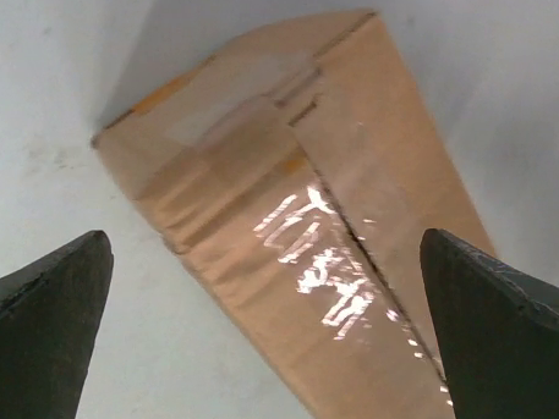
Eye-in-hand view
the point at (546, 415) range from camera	8 cm
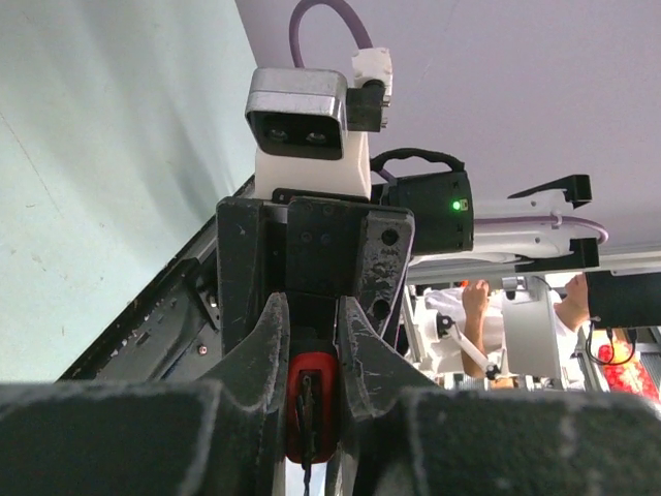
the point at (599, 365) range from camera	427 cm
